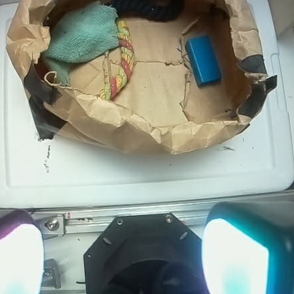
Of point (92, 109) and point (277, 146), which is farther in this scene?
point (277, 146)

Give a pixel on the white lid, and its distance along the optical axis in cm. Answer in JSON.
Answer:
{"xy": [140, 172], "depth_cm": 29.2}

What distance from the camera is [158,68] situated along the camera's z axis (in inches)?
12.23

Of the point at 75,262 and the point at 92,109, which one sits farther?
the point at 75,262

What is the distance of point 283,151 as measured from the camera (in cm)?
31.9

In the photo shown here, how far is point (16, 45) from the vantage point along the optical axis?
0.190m

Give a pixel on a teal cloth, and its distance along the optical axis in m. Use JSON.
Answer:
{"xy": [81, 38], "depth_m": 0.268}

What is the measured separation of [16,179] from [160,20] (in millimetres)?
302

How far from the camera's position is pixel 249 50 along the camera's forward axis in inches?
8.30

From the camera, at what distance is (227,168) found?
1.010 ft

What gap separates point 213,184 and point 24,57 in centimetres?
26.6

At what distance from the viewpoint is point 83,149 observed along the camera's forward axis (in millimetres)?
285

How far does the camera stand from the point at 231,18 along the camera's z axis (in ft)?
0.700

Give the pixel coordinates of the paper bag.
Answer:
[114, 125]

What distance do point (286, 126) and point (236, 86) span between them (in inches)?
3.89

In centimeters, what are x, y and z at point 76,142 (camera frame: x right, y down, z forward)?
(-9.4, -0.6, 28.5)

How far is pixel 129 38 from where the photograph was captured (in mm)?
295

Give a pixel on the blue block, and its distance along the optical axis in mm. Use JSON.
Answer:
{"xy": [204, 60], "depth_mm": 298}

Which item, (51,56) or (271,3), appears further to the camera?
(271,3)

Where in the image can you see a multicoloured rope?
[128, 59]

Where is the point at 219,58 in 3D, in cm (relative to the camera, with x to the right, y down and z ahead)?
(9.9, -11.9, 30.4)

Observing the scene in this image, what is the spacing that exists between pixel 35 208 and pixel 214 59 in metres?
0.309
